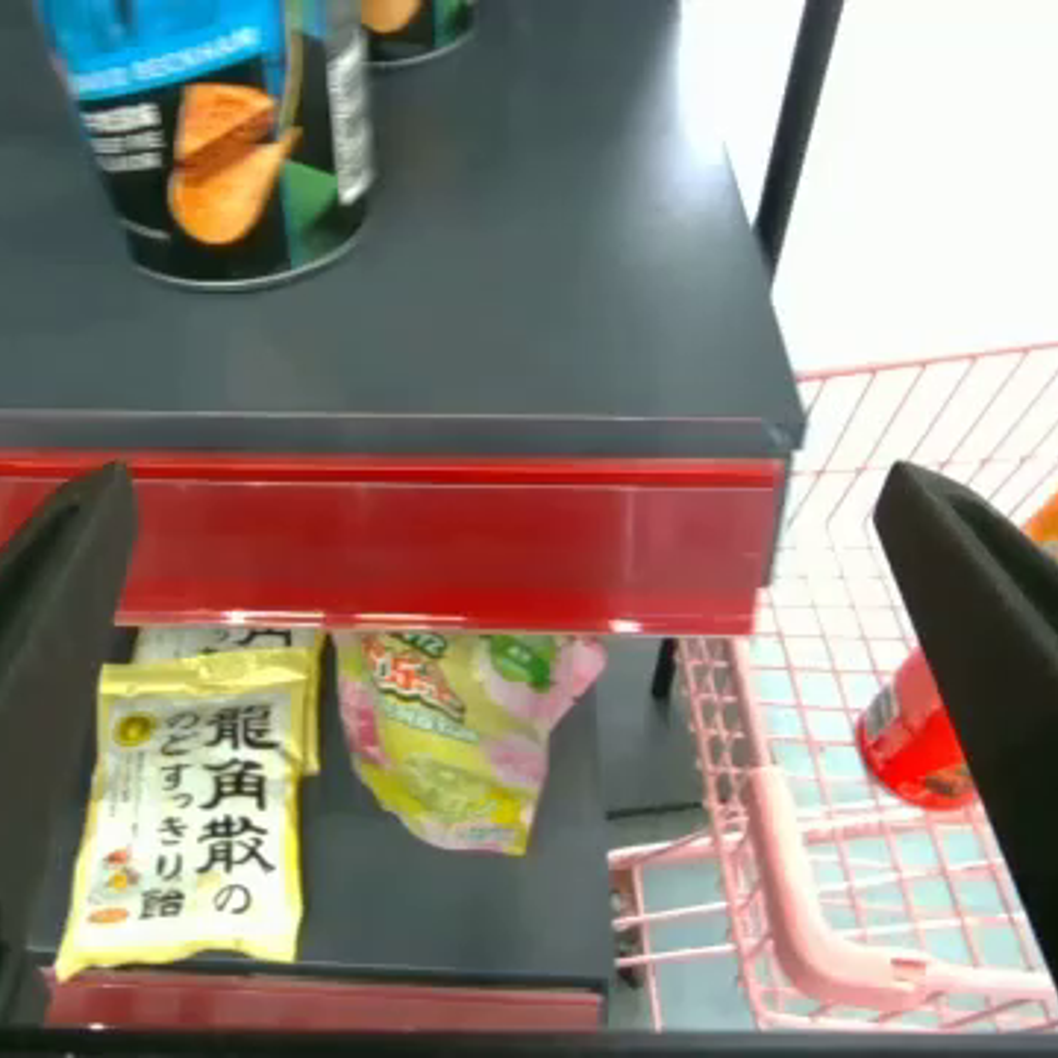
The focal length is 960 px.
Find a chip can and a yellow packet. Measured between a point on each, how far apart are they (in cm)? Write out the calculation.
Chip can: pixel (213, 83), depth ≈ 18.4 cm
Yellow packet: pixel (186, 871), depth ≈ 51.8 cm
Offset across the image ≈ 28.6 cm
Depth offset = 51.8 - 18.4 = 33.4 cm
Total distance = √(offset across the image² + depth offset²) = √(28.6² + 33.4²) = 44.0 cm
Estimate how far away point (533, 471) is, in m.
0.178
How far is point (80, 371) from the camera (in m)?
0.196
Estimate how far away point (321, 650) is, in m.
0.619
